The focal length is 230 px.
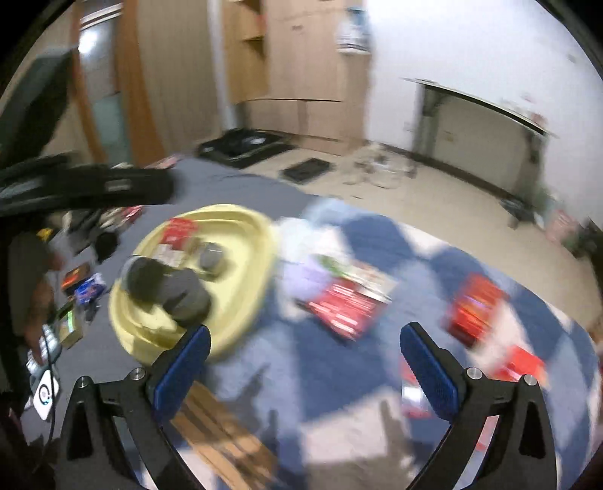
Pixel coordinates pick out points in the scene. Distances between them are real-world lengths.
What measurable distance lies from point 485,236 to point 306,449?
134.0 centimetres

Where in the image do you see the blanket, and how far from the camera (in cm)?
[320,377], 21.7 cm

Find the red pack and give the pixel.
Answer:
[179,230]

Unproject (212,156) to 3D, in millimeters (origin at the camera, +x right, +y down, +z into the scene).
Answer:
(-719, -808, 1636)

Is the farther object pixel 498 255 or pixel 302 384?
pixel 498 255

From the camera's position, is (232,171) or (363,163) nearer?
(232,171)

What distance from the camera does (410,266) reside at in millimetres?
294

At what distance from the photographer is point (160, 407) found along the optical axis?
53 millimetres

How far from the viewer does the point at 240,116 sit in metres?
1.942

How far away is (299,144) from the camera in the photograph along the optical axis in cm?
180.9

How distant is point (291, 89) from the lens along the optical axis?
1.482 meters

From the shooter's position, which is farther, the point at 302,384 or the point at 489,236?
the point at 489,236

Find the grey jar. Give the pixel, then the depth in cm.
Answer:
[211,256], 29.5 cm

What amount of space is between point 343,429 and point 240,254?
0.834 ft

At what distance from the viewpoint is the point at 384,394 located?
0.191 m

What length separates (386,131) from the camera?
64.55 inches

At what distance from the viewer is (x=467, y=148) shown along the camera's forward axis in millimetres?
1258

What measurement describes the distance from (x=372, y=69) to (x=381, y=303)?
76.24 inches

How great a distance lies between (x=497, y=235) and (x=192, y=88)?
241.7cm

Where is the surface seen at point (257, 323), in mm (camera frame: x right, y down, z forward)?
(-53, 78, 269)

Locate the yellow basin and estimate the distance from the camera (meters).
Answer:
[260, 241], 0.318 meters
